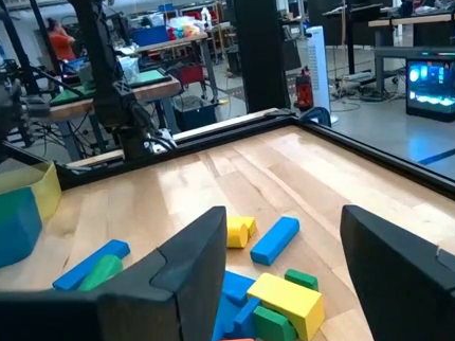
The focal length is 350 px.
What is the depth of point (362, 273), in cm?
9.0
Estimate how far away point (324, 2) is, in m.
4.019
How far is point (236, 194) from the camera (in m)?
0.550
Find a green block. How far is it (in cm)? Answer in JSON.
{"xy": [276, 331], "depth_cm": 27.6}
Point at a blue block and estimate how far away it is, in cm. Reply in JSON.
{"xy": [274, 241], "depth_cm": 39.1}
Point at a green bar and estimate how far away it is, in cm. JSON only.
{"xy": [107, 268], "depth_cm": 38.6}
